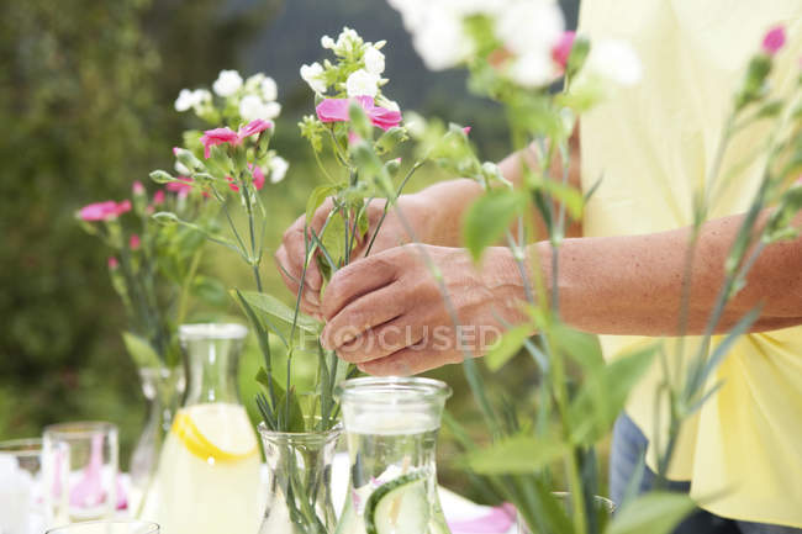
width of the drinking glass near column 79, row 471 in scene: 3 in
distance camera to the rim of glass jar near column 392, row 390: 32 in
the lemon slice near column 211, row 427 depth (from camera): 42 in
